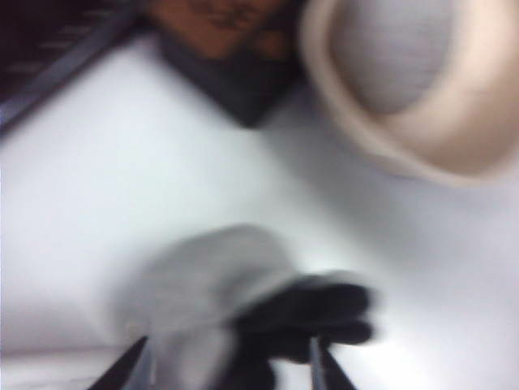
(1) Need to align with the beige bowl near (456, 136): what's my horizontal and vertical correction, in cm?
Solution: Right 11.1 centimetres, up 1.1 centimetres
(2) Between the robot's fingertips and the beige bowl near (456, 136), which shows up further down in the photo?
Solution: The robot's fingertips
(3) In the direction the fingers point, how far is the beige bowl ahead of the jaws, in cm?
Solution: Roughly 12.7 centimetres
